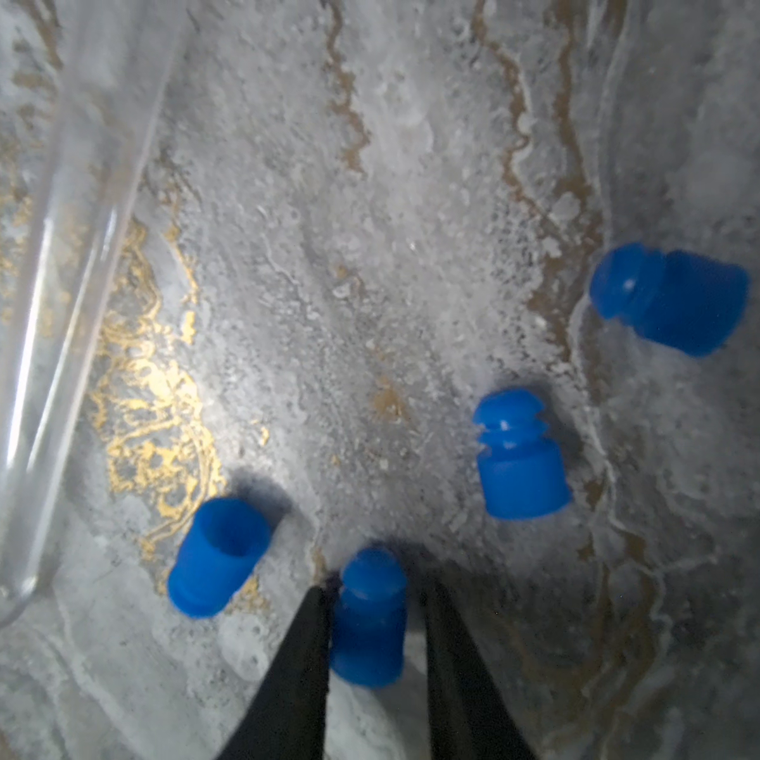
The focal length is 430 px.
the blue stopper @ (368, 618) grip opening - 1.5 centimetres.
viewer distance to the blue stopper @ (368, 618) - 8.4 centimetres.
